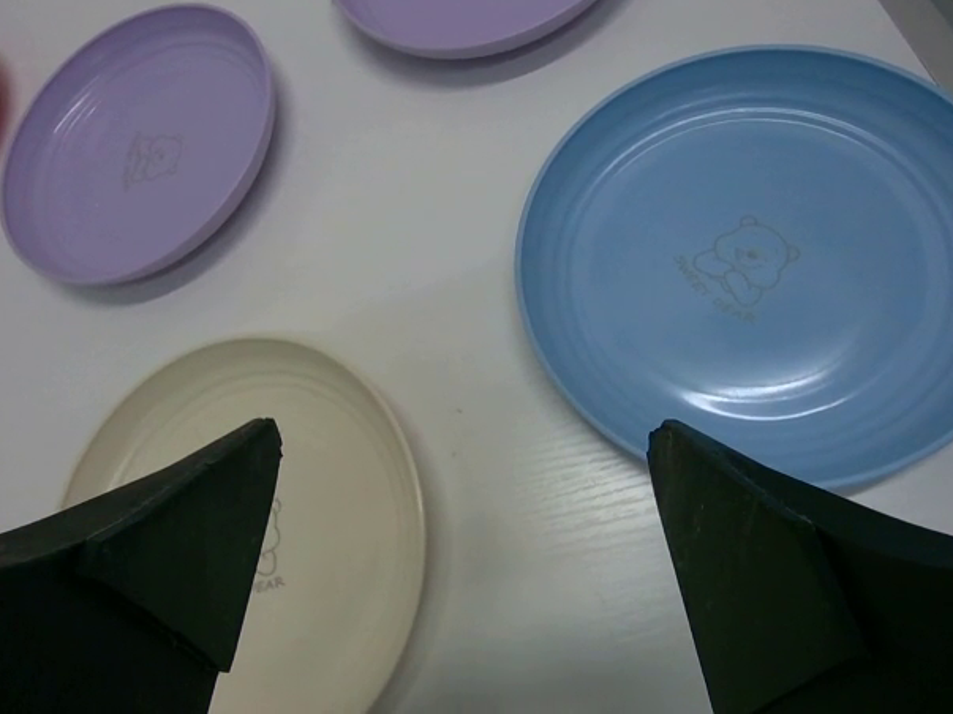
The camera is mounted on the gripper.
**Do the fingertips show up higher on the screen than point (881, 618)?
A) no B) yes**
B)

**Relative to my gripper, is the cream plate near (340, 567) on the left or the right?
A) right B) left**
B)

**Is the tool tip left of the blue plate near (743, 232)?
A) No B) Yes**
B)

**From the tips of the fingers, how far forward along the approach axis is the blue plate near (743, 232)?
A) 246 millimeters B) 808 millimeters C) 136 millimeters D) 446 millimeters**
C)

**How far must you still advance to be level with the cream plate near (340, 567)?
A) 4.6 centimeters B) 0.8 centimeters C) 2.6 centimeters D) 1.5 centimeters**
C)

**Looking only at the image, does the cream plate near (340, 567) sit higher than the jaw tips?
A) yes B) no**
B)

